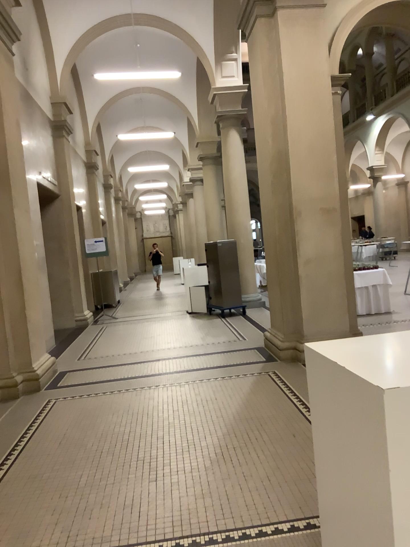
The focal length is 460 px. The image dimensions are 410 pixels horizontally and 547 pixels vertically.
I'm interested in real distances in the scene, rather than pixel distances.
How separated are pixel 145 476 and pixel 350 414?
1878 mm

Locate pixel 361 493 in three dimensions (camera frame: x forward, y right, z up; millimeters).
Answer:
(1350, 458, -654)

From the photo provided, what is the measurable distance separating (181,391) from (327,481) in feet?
9.58

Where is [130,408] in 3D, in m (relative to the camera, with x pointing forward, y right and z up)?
(4.09, -0.67, -1.22)

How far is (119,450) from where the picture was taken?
324 centimetres

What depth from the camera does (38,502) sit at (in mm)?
2676

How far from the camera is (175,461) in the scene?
3.00 m

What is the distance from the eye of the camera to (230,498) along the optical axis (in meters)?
2.53

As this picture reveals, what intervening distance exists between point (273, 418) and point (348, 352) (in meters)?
2.23

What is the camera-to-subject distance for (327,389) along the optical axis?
1.54 meters

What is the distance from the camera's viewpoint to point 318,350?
5.36 feet

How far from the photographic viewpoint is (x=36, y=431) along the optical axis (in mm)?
3771

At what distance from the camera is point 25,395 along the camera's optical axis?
490 centimetres

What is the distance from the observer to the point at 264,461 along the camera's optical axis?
9.51 ft

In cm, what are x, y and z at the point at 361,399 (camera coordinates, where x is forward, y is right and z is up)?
(129, 44, -36)
